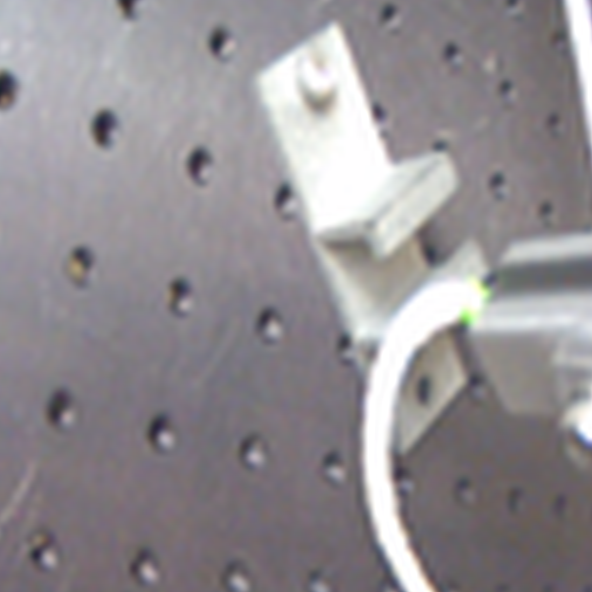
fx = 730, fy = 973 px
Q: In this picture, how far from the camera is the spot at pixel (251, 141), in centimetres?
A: 17.9 cm.
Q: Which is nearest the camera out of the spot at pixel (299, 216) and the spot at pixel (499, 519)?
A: The spot at pixel (299, 216).
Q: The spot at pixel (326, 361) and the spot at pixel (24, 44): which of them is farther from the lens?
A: The spot at pixel (326, 361).
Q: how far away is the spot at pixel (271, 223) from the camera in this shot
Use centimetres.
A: 18.1 cm.
